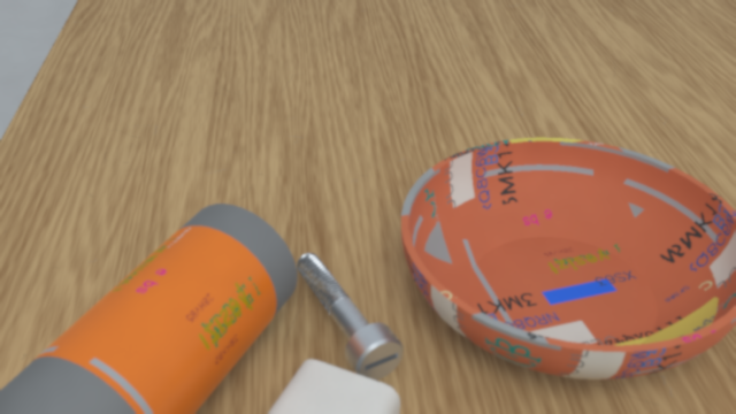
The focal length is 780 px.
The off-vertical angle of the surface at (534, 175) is 31°.
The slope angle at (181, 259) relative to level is 0°.
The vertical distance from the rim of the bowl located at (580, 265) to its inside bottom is 3.3 centimeters.
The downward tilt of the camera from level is 36°.
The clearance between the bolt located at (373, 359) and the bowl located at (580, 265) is 1.6 centimeters.
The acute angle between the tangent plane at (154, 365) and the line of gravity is 45°.
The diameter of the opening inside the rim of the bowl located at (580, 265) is 12.2 centimeters.
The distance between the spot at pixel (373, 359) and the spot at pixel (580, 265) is 10.4 centimeters.
